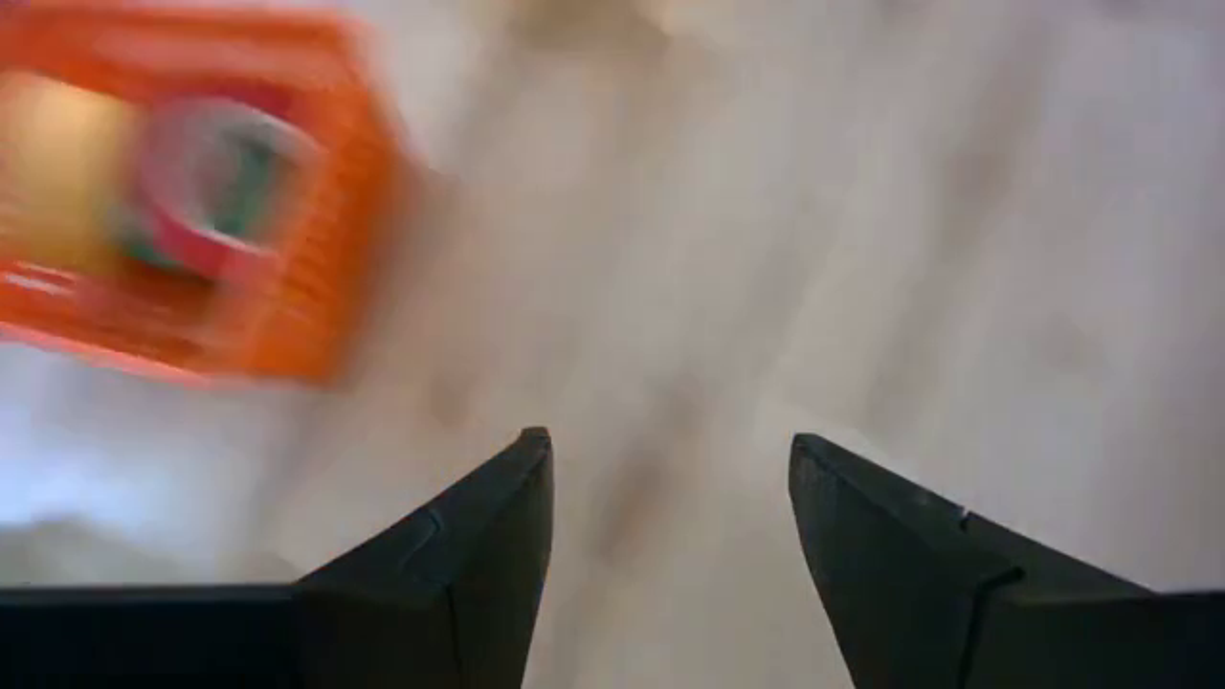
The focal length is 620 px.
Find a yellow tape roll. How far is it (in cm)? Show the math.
Position in the image: (66, 125)
Endpoints: (48, 267), (71, 86)
Size in the image = √((71 - 48)² + (267 - 86)²) = 182 px
Real size ≈ 6.0 cm
Distance from the camera = focal length · real size / size in the image = 620 · 6.0 / 182 = 20.4 cm
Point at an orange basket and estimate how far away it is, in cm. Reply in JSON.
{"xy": [198, 50], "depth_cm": 20.2}
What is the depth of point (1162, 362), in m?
0.167
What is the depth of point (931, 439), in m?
0.173
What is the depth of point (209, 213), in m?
0.198
